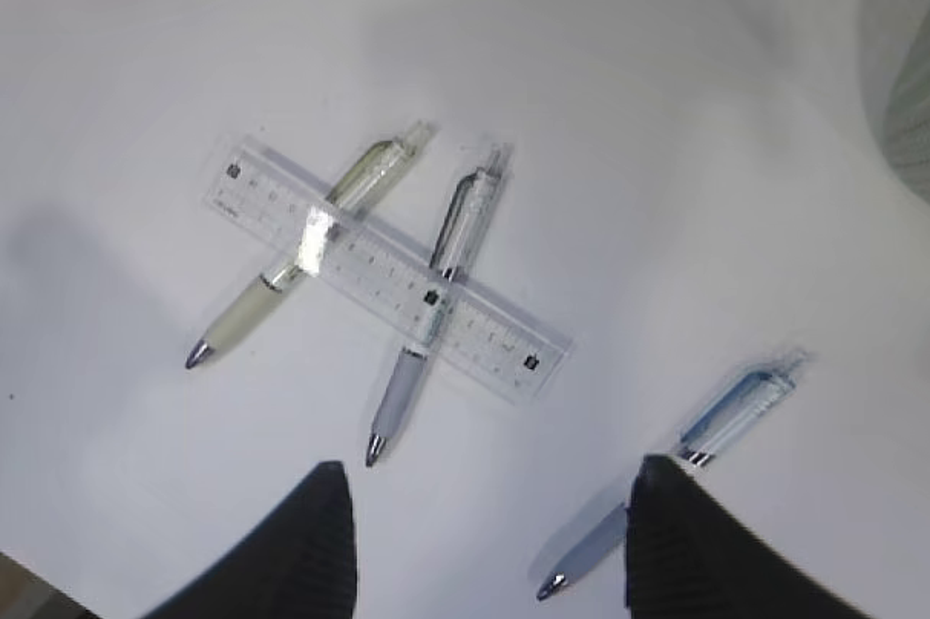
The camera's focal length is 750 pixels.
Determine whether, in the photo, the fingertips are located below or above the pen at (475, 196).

Below.

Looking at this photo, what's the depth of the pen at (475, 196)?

12 in.

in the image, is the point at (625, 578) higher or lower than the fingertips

Lower.

